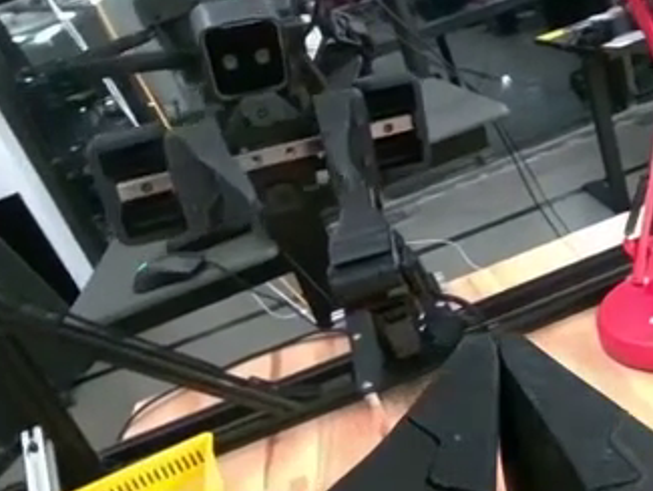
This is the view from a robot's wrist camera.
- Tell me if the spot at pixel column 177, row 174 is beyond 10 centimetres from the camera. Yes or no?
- Yes.
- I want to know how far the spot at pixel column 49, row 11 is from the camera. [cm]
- Roughly 359.2 centimetres.
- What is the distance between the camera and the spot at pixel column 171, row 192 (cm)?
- The spot at pixel column 171, row 192 sits about 36.5 centimetres away.
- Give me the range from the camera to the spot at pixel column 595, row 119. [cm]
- The depth is 275.5 centimetres.
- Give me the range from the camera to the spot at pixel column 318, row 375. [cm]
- Estimated at 75.4 centimetres.
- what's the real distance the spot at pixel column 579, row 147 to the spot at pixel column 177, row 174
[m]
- Best guess: 3.732 metres.
